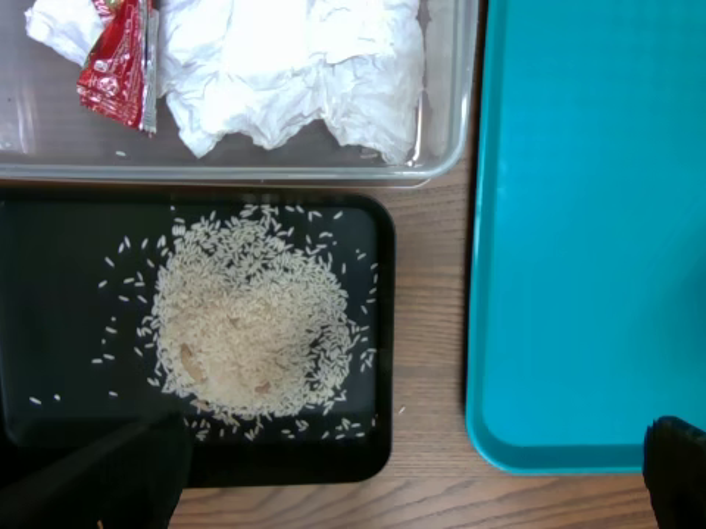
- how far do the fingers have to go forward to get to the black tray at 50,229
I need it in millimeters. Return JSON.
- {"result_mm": 212}
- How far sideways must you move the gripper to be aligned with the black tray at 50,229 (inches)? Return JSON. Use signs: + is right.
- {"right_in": -9.3}
